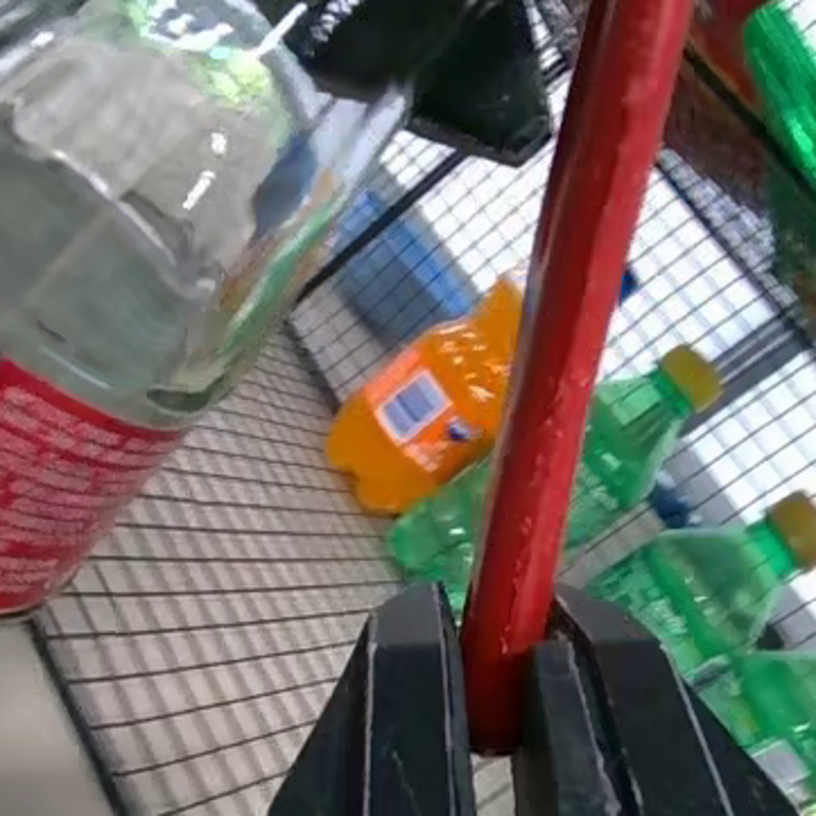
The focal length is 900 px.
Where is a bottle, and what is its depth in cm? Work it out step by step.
Pixel: (704, 586)
Endpoints: (691, 530), (760, 633)
Apparent span = √((760 − 691)² + (633 − 530)²) = 124 px
True span ≈ 5.2 cm
Depth = focal length × true span ÷ apparent span = 900 × 5.2 ÷ 124 = 37.7 cm
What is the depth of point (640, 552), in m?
0.392
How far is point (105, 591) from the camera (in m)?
0.255
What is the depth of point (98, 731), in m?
0.220
